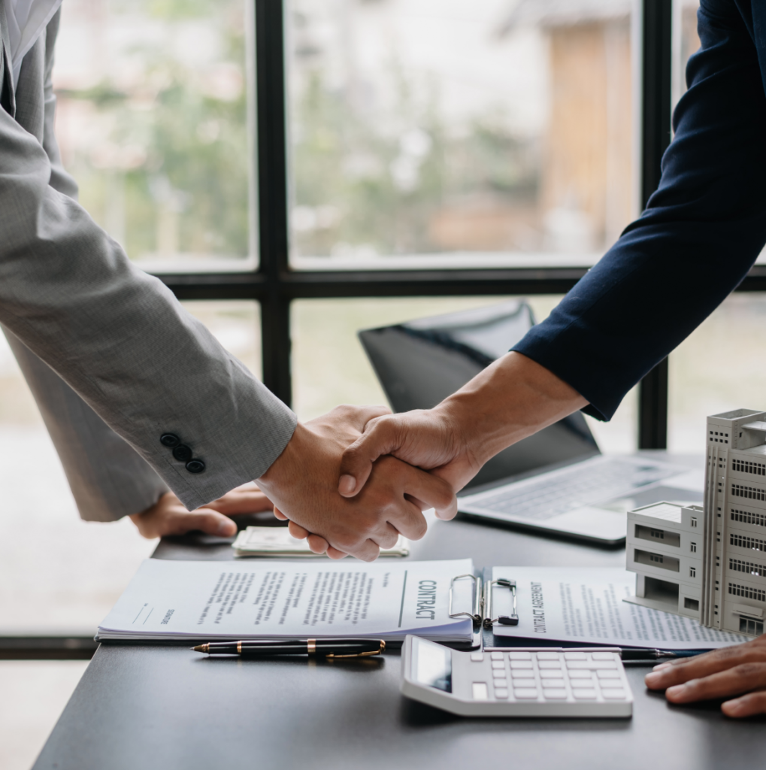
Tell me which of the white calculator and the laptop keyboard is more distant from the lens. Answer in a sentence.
In terms of distance to the camera, between the white calculator and the laptop keyboard the larger belongs to the laptop keyboard.
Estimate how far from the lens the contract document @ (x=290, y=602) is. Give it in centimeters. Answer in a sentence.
In camera coordinates, the contract document @ (x=290, y=602) has a depth of 93.3 centimeters.
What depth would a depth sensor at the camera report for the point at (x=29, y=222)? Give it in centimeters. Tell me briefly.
The point at (x=29, y=222) sits 91.7 centimeters from the camera.
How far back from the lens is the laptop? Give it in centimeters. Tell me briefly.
Measured from the camera, the laptop is 132.3 centimeters away.
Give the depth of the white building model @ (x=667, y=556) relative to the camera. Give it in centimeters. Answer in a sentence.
From the viewpoint of this photo, the white building model @ (x=667, y=556) is 91.3 centimeters away.
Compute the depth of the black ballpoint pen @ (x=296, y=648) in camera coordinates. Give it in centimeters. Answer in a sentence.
Along the camera's viewing axis, the black ballpoint pen @ (x=296, y=648) is 85.2 centimeters out.
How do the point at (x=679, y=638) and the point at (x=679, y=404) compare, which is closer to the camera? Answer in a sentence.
Out of the point at (x=679, y=638) and the point at (x=679, y=404), closest to the camera is the point at (x=679, y=638).
